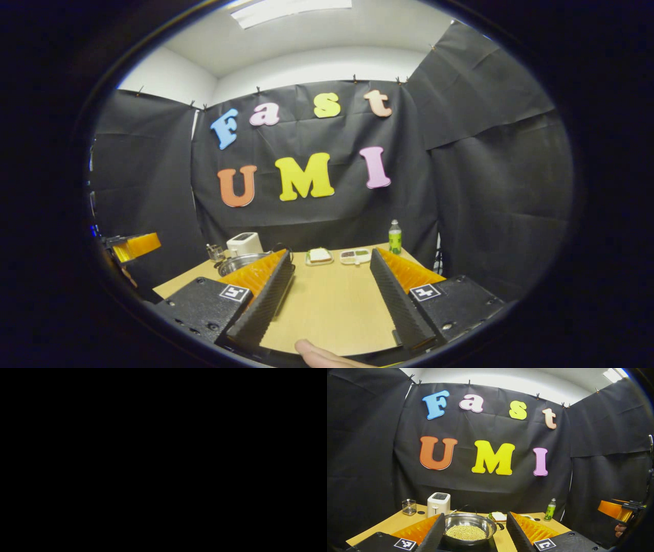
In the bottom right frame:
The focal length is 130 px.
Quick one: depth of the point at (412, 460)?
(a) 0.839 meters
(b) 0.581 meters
(a)

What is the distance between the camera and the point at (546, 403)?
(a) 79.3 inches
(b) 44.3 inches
(b)

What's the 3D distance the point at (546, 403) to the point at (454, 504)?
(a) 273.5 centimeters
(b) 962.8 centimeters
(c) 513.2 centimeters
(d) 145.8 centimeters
(d)

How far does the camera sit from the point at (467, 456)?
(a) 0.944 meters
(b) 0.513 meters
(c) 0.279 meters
(a)

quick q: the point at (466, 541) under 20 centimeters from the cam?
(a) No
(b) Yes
(a)

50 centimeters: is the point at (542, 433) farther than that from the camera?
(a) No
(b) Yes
(b)

